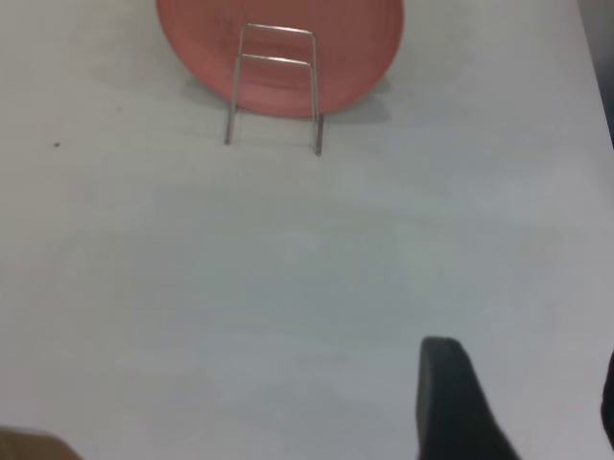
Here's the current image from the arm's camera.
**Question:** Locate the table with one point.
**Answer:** (x=289, y=287)

